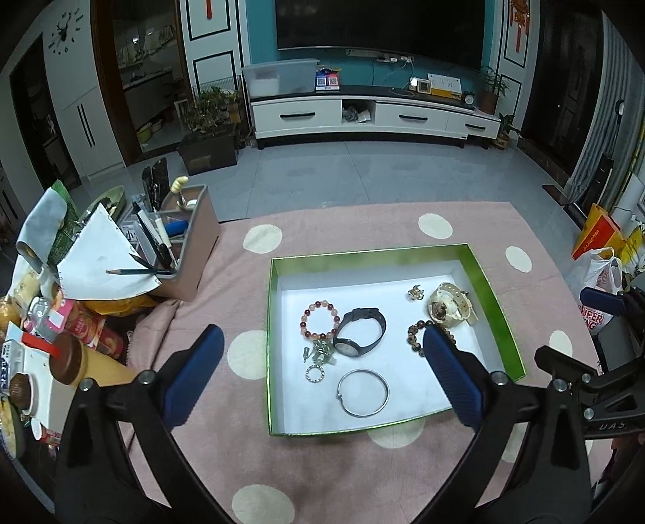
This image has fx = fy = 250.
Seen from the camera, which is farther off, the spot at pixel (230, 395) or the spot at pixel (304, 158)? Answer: The spot at pixel (304, 158)
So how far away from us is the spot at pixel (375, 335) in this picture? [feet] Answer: 1.0 ft
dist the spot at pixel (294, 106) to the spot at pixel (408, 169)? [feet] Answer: 2.8 ft
